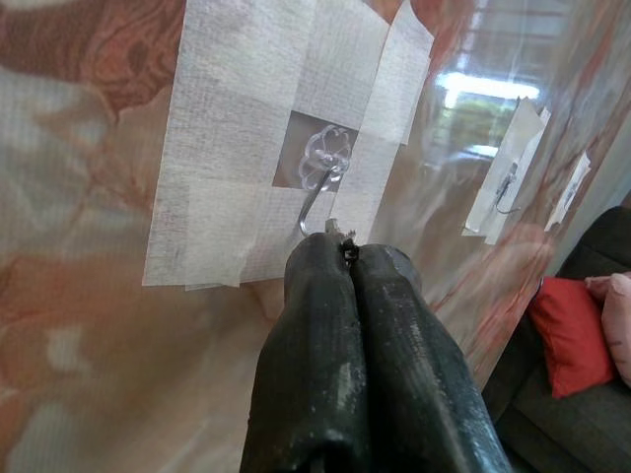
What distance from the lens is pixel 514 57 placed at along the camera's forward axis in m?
0.193

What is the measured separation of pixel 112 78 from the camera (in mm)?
73

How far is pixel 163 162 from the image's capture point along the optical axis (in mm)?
87

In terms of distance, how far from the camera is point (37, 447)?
0.316ft

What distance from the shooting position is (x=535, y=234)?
17.60 inches

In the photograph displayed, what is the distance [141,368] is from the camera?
10.8 cm

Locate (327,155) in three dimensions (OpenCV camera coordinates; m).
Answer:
(0.003, -0.024, 0.124)

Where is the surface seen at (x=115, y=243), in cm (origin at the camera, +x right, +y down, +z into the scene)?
(-4.4, 0.2, 8.8)

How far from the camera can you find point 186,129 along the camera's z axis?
0.288 ft

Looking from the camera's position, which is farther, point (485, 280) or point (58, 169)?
point (485, 280)

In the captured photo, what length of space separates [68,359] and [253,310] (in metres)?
0.054

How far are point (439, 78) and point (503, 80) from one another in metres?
0.065

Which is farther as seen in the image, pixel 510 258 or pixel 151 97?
pixel 510 258

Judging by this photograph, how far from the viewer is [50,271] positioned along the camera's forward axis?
3.19 inches

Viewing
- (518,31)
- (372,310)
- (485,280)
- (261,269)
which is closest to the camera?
(372,310)

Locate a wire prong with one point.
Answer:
(317, 187)

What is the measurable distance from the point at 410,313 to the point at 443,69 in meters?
0.116
